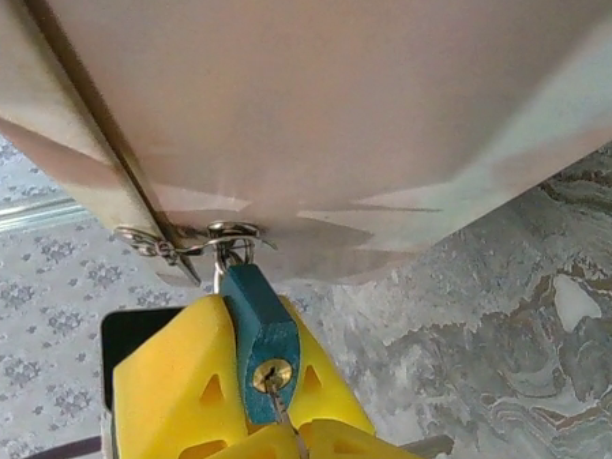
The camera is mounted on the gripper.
Could you check which is nearer to the camera, the spot at pixel column 196, row 308 or the spot at pixel column 121, row 343? Answer in JSON.
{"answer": "spot at pixel column 196, row 308"}
how far away is the inserted key located at column 277, row 401 from the spot at pixel column 121, row 343
Measure in inches. Answer in JSON.
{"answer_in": 4}
Checking: how far is the inserted key located at column 277, row 401 from my camera right now (inches)? Answer in JSON.
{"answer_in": 4}
How far is the spot at pixel column 207, row 233 from me, looking through this camera (inches)? Answer in JSON.
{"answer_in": 5}
Which is the more faraway one, the padlock located at column 259, row 333 or the spot at pixel column 90, row 394? Answer in JSON.
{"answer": "spot at pixel column 90, row 394"}
